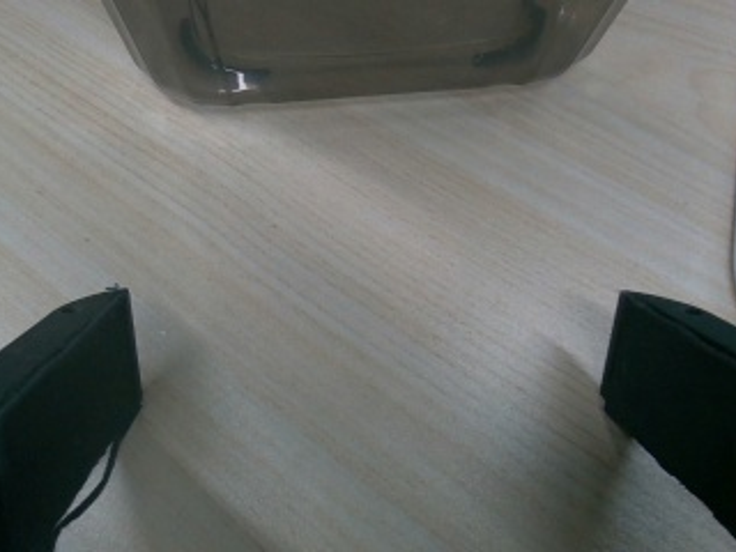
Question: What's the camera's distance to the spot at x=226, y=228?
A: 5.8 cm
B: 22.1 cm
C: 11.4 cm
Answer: C

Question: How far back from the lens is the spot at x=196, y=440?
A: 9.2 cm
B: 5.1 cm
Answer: A

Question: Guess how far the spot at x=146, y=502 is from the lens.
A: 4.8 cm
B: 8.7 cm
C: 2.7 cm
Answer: B

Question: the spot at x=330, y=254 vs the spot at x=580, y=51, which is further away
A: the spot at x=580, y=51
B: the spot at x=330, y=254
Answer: A

